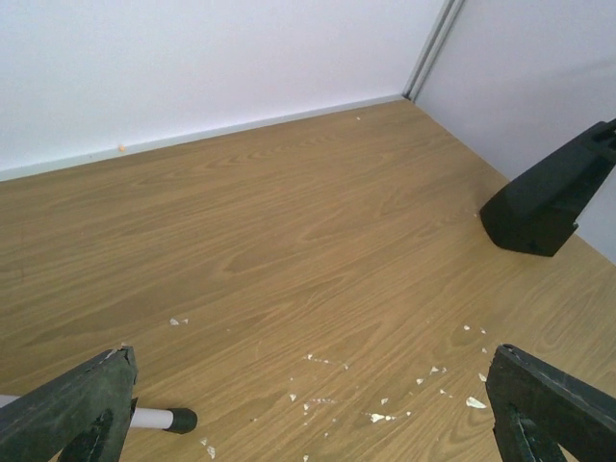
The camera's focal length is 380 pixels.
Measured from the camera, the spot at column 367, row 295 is 46 centimetres away.
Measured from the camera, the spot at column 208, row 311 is 39 centimetres away.
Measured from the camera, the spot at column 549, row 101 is 66 centimetres away.
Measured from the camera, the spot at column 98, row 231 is 42 centimetres away.
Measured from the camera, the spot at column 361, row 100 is 79 centimetres away.
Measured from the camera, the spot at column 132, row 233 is 43 centimetres away.
